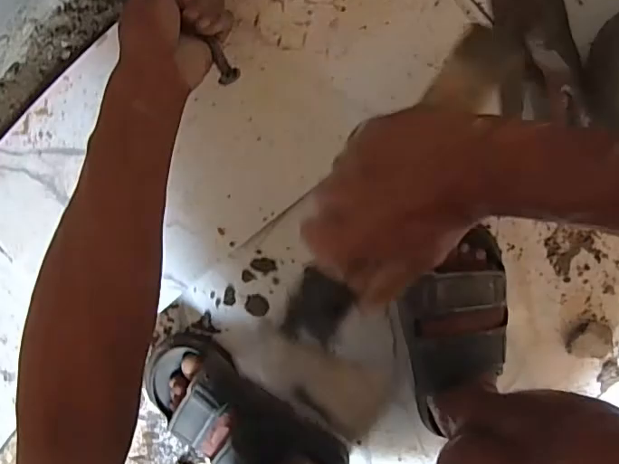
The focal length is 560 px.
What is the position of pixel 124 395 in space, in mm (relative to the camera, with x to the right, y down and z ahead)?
(-111, 97, 310)

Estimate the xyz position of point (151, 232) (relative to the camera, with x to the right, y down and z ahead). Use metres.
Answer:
(-0.101, -0.001, 0.346)

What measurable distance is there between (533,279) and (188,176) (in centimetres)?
36.9

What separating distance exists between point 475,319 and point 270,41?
313 mm

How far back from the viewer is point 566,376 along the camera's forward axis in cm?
61.3

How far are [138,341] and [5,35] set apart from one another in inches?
10.95

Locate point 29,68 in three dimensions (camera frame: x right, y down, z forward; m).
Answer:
(-0.277, -0.168, 0.490)

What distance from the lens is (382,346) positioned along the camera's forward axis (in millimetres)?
584

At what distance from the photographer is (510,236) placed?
0.54 meters

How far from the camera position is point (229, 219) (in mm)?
521

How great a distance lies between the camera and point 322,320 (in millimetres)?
337

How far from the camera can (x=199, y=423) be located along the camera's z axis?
0.56 metres

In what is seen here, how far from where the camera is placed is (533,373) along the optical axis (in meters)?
0.61

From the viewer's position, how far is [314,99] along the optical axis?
1.582 feet

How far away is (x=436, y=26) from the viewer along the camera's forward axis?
45.5 centimetres

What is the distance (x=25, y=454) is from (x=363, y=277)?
0.23 m
